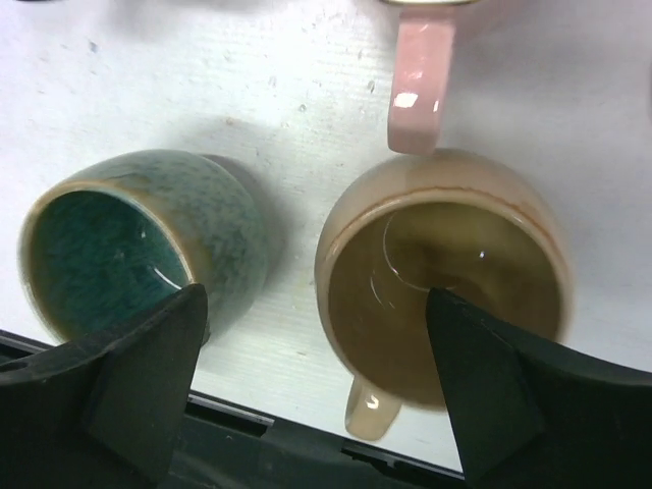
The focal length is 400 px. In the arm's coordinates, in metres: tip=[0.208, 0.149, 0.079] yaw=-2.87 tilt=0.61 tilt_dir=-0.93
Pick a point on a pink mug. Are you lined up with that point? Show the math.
Pink mug: pixel (431, 24)
Spot straight below the gripper: (316, 293)
Gap right in the image ≈ 0.034 m
Gap up in the image ≈ 0.086 m
Image right, in the arm's axes = (cos(yaw), sin(yaw)) = (cos(-2.87), sin(-2.87)) = (-0.963, -0.268)
Image up, in the arm's axes = (-sin(yaw), cos(yaw)) = (0.268, -0.963)
Move = gap right × image right + gap up × image up = 0.034 × (-0.963, -0.268) + 0.086 × (0.268, -0.963) = (-0.010, -0.092) m
Goal = tip + move = (0.208, 0.149) + (-0.010, -0.092) = (0.198, 0.057) m
Distance to move = √((-0.010)² + (-0.092)²) = 0.093 m
Lined up (within 0.02 m)? 0.093 ≥ 0.02, so no
